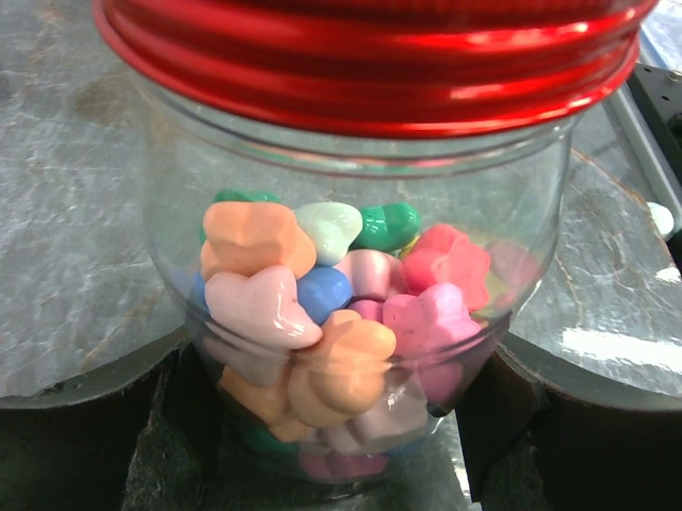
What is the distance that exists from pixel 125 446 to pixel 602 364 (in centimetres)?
17.8

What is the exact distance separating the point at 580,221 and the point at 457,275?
0.170 metres

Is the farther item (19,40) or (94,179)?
(19,40)

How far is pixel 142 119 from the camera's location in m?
0.202

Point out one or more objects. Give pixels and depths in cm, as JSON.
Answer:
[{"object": "jar", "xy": [352, 319], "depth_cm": 8.0}]

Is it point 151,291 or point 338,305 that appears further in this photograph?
point 151,291

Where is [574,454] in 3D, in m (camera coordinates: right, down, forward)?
(0.035, 0.030, 0.064)

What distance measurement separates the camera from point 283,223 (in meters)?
0.083

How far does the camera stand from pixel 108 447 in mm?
66

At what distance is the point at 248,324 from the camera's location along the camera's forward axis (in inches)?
3.02

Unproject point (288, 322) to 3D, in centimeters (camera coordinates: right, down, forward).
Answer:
(-1.1, 1.2, 7.6)

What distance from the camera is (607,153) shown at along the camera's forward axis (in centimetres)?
26.9

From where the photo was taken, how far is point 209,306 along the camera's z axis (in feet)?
0.268

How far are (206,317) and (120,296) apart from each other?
0.087 meters

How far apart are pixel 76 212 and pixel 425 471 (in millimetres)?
166

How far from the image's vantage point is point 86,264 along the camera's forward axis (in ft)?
0.513

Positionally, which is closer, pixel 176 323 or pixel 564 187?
pixel 176 323

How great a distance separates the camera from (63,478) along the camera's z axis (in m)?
0.059
